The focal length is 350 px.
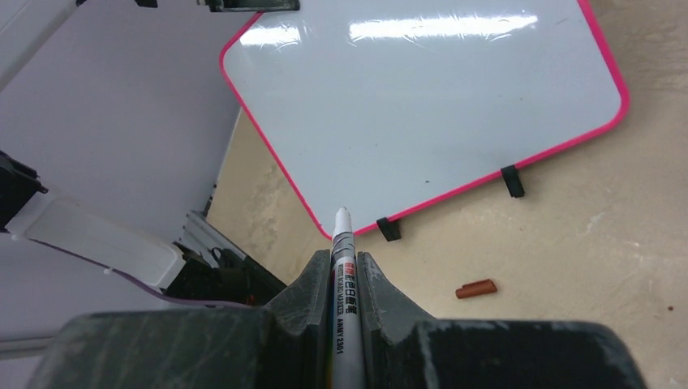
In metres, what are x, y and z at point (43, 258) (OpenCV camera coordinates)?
(-0.566, 0.110, 0.642)

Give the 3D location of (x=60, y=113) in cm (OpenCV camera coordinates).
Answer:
(-50.0, -14.9, 59.9)

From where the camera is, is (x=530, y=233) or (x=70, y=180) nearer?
(x=530, y=233)

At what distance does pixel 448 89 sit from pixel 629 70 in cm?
16.0

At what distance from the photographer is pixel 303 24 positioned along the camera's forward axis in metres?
0.37

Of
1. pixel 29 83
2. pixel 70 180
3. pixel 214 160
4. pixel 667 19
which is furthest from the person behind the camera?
pixel 214 160

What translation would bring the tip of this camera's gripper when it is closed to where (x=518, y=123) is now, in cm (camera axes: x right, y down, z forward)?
(15.8, -9.7, 17.7)

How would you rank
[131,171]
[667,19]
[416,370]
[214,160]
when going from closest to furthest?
[416,370], [667,19], [131,171], [214,160]

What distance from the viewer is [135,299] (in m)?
0.78

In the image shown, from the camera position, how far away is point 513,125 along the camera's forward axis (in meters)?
0.33

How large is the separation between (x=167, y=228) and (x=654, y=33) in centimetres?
86.0

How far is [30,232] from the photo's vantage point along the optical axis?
36.9 cm

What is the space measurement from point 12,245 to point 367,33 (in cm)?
70.1

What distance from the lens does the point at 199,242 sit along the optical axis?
2.497 feet

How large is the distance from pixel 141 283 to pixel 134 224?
31.6 cm

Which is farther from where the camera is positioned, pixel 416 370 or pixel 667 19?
pixel 667 19

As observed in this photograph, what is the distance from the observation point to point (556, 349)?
0.107ft

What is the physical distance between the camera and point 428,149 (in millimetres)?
373

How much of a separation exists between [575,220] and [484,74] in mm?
158

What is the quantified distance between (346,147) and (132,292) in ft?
2.14

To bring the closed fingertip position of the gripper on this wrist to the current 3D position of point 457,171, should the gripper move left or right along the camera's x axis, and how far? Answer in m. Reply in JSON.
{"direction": "right", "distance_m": 0.114}

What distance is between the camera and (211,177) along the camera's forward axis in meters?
0.82

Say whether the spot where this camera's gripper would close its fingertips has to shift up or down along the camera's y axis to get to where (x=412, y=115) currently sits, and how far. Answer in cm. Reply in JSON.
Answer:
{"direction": "up", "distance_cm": 11.3}

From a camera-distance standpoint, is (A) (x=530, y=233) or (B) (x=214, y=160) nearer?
(A) (x=530, y=233)

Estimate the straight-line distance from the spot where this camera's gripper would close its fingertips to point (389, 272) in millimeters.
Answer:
306

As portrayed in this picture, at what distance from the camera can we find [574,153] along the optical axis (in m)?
0.33

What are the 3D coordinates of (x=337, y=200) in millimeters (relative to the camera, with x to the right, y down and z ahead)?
(-17, 1, 450)
